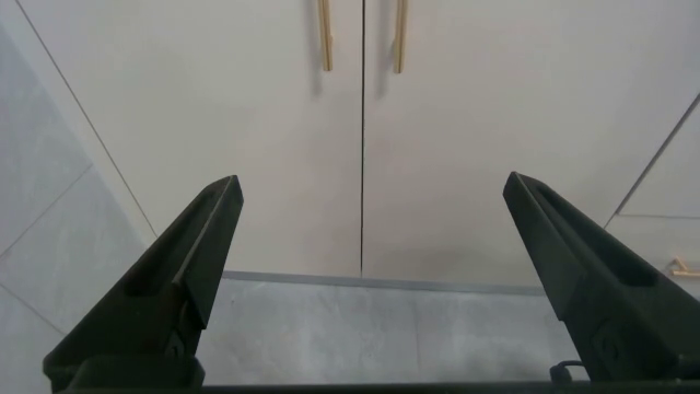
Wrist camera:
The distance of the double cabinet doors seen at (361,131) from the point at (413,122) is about 6.2 cm.
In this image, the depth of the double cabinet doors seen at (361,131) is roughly 42.4 cm.
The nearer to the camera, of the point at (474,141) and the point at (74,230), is the point at (474,141).
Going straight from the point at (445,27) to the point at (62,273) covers 58.4 cm.
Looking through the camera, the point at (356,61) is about 36.5 cm away.
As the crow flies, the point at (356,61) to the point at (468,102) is 12.8 cm.
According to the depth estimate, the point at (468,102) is 38.4 cm from the camera.
